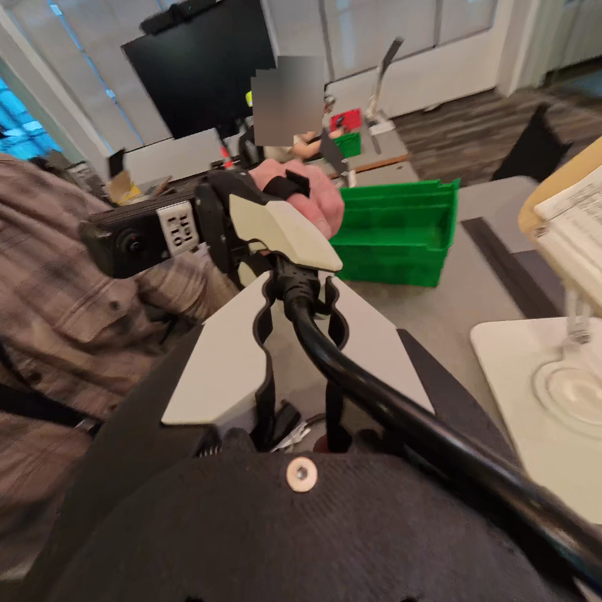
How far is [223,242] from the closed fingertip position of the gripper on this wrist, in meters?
0.081

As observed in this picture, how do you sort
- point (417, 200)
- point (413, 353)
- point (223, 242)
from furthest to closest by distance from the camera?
point (417, 200) → point (223, 242) → point (413, 353)

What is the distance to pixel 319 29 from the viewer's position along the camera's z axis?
3.659 metres

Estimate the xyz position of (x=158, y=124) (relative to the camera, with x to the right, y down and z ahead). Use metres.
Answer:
(-2.504, -3.103, 4.428)

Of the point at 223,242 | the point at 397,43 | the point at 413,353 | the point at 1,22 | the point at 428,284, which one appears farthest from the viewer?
the point at 1,22

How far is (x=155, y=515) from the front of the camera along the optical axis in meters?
0.044

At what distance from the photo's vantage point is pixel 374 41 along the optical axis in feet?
12.175

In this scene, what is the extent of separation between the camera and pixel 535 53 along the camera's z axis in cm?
344.4

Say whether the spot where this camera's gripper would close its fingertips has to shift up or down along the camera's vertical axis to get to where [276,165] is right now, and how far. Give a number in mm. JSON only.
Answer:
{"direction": "up", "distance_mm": 94}

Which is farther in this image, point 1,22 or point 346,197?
point 1,22

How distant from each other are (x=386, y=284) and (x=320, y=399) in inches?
9.93

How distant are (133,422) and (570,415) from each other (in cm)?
41.1

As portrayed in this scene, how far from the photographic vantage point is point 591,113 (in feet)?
9.023

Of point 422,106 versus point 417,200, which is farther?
point 422,106

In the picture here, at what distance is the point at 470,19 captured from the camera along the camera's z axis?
3.493m

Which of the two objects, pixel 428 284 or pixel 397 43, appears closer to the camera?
pixel 428 284

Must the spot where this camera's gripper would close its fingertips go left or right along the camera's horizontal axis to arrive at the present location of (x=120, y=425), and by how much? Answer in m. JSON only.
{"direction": "left", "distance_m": 0.045}

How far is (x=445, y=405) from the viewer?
0.068 m

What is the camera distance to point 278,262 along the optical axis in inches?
5.77

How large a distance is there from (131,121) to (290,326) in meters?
5.867

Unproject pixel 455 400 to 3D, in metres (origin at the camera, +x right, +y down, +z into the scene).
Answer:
(0.042, 0.027, 0.069)

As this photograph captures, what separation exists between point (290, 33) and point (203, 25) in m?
1.736

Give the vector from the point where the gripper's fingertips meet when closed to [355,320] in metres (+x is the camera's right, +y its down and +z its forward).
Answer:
(0.021, 0.022, -0.055)

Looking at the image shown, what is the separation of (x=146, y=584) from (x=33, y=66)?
6.326 m

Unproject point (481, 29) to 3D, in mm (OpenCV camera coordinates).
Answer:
(2533, -3812, 3552)

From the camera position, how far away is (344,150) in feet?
6.239

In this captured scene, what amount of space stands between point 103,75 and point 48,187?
5784 millimetres
